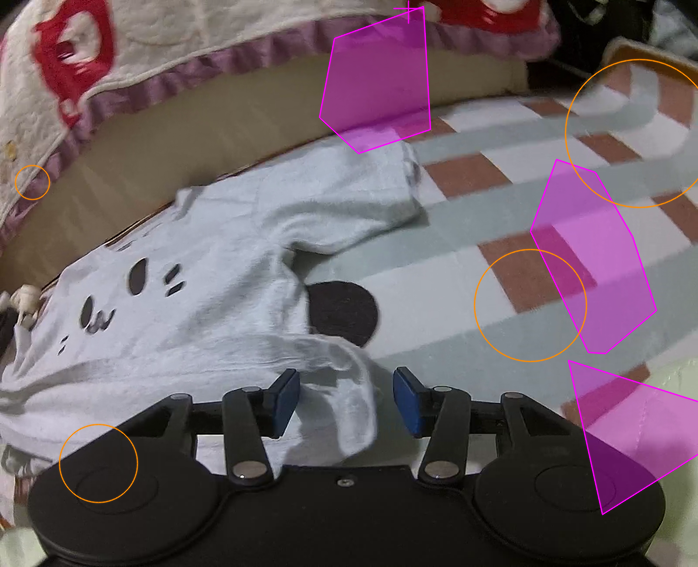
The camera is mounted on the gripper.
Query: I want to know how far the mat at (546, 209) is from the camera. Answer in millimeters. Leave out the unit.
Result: 225
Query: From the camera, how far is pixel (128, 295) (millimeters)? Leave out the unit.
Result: 325
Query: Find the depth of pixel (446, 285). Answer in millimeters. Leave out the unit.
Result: 211
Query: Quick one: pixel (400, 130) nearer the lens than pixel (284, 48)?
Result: No
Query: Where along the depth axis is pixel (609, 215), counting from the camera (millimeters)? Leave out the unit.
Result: 200
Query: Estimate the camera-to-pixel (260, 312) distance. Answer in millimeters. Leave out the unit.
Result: 232
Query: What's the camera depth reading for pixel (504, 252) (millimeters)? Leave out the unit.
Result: 212
